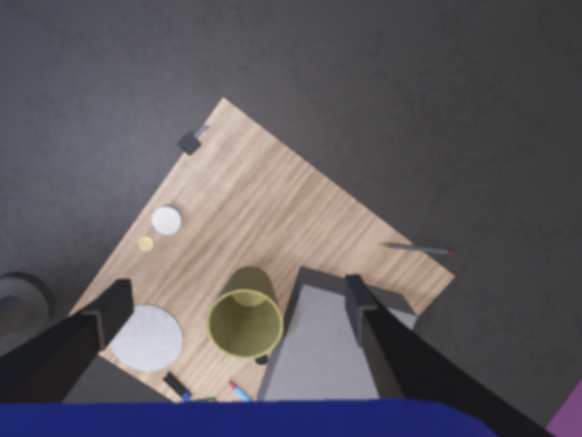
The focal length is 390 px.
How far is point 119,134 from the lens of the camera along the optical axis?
465 mm

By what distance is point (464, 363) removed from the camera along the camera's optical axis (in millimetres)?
571

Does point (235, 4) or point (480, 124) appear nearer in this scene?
point (235, 4)

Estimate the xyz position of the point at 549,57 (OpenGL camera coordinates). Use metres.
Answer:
(0.306, 0.192, -0.464)

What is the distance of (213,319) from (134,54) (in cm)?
32.3

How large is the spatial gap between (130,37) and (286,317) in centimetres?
39.3

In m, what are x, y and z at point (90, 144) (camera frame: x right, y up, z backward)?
(-0.250, 0.092, -0.467)

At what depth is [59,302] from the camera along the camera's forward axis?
52.1 centimetres

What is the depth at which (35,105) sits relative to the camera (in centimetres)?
45.2

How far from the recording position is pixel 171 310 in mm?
531

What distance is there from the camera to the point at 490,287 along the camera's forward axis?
21.30 inches

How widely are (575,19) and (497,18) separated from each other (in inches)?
3.62

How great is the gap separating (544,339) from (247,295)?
0.421 metres

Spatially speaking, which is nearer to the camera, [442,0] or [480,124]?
[442,0]

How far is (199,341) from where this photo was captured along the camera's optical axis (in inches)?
21.44

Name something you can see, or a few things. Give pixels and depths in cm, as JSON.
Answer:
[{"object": "cap", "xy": [167, 218], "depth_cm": 47.6}, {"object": "cup", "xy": [246, 314], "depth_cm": 51.1}, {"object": "battery", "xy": [177, 385], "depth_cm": 54.7}, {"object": "pen", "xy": [418, 248], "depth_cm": 51.4}, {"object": "box", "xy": [323, 342], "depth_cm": 48.4}, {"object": "key", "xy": [192, 141], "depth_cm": 46.8}]

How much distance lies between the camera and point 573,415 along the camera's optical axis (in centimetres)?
149.2
